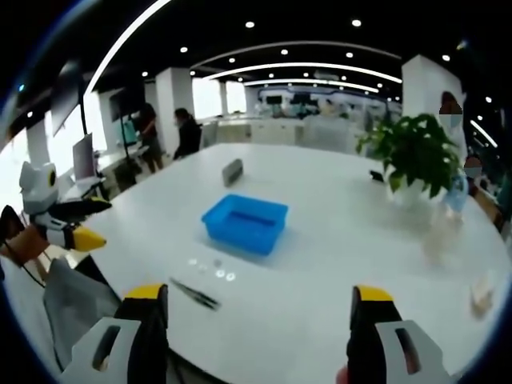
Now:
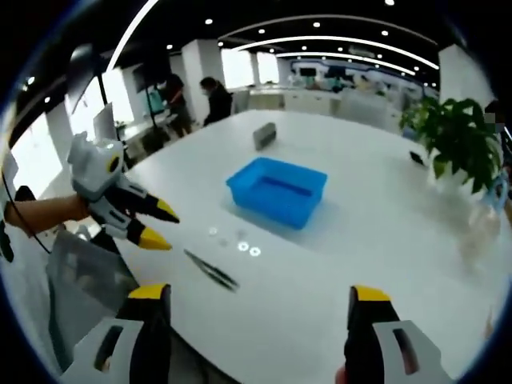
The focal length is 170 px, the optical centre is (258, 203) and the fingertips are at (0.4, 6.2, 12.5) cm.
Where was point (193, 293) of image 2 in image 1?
[181, 314]
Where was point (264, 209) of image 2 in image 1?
[235, 240]
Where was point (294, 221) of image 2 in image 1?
[261, 248]
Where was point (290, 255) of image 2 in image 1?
[260, 277]
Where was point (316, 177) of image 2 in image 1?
[279, 209]
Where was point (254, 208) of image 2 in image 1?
[226, 240]
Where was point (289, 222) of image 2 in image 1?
[257, 249]
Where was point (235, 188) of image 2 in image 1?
[209, 223]
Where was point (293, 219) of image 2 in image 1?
[260, 247]
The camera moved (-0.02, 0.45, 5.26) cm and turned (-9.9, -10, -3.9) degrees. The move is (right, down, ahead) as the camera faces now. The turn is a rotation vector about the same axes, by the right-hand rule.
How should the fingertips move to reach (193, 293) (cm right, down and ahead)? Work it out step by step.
Match in image 1: (181, 314)
Lens distortion: too large to triangulate
Depth by eye ≈ 21.4 cm
Right of the camera ≈ -9.8 cm
Down from the camera ≈ 13.4 cm
Offset = (right, down, depth) - fingertips = (-9.8, 13.4, 21.4) - (0.4, 6.2, 12.5) = (-10.2, 7.2, 8.9) cm
Between the fingers? no
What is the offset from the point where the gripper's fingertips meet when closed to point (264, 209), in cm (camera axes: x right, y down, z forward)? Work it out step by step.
Match in image 1: (235, 240)
Lens distortion: small
With the camera's turn undone = (235, 240) rotated by (9.9, 10, 3.9) degrees = (264, 209)
Shift in x = 264 - 264 = 0 px, too small to triangulate
Depth by eye ≈ 31.1 cm
Right of the camera = (x - centre x) * depth / focal length = (264 - 258) * 31.1 / 170 = 1.1 cm
Down from the camera = (y - centre y) * depth / focal length = (209 - 203) * 31.1 / 170 = 1.1 cm
Offset = (right, down, depth) - fingertips = (1.1, 1.1, 31.1) - (0.4, 6.2, 12.5) = (0.7, -5.1, 18.6) cm
Between the fingers? no
